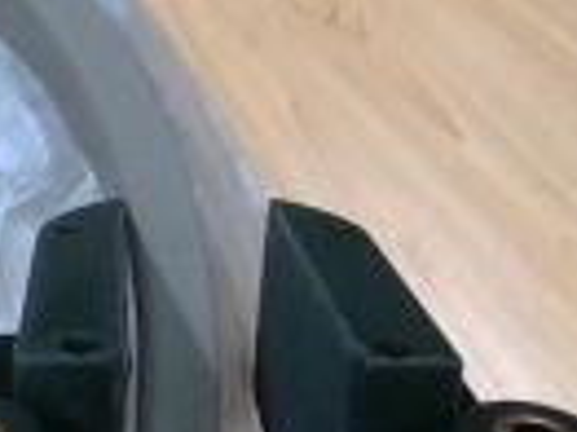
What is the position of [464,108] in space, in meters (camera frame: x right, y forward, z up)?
(0.076, 0.457, 0.048)

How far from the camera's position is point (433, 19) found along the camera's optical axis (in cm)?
49.1

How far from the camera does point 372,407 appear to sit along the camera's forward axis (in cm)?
7.7

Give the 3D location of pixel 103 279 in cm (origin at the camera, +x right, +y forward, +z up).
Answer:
(-1.7, 8.4, -0.6)

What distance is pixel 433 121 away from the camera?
0.452 metres

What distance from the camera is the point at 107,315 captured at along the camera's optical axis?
0.257ft

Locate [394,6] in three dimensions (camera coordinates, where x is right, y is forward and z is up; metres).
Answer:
(0.050, 0.496, 0.104)

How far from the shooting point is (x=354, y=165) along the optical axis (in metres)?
0.436

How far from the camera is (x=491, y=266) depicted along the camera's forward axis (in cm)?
40.8

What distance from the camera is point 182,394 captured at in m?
0.090

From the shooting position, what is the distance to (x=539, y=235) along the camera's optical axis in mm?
418

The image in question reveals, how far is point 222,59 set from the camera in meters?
0.473

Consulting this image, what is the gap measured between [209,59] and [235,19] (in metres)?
0.029
